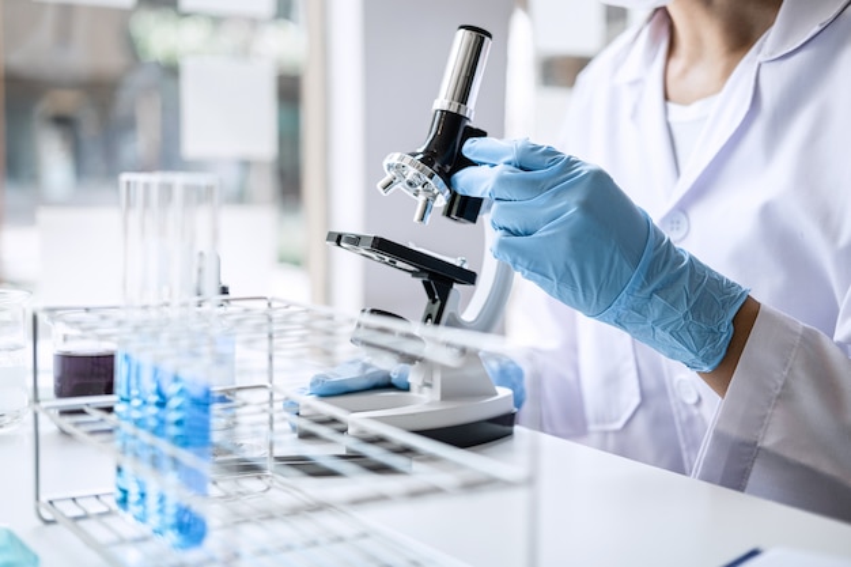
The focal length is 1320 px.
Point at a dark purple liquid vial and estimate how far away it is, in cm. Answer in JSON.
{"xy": [83, 373], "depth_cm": 76.6}
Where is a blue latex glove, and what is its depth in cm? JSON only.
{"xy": [600, 249], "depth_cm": 74.1}
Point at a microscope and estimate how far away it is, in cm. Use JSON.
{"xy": [431, 189], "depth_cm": 73.3}
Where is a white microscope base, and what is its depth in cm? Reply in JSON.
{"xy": [426, 411], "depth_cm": 72.8}
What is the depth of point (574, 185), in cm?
74.4
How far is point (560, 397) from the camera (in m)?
0.974
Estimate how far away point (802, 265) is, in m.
0.832
